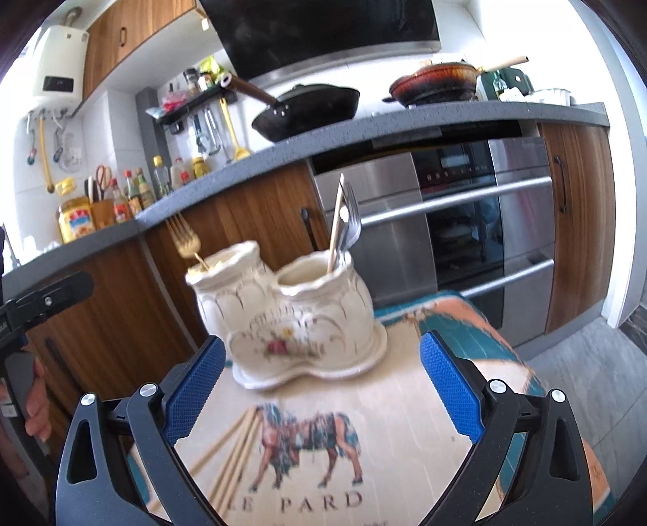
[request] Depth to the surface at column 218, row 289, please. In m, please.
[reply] ~0.208 m
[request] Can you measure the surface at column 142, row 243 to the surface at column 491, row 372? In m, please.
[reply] ~0.744 m
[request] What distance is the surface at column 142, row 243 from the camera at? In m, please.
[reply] ~0.532 m
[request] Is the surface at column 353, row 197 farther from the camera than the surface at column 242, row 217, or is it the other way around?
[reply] the surface at column 242, row 217
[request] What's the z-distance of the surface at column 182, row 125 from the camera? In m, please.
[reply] ~0.918 m
